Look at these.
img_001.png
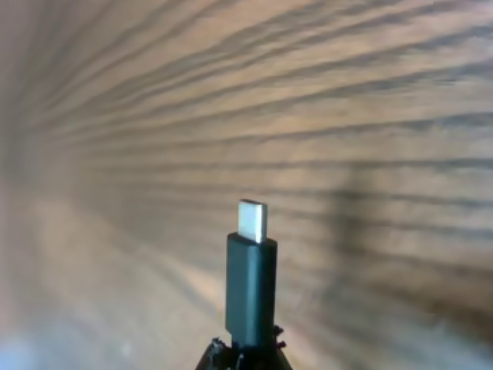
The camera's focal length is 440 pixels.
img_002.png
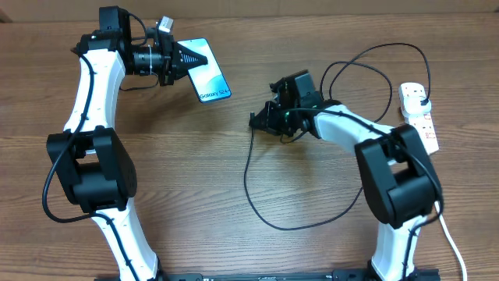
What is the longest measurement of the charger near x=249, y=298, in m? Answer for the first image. 0.028 metres
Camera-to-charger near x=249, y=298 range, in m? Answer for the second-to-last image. 0.086 metres
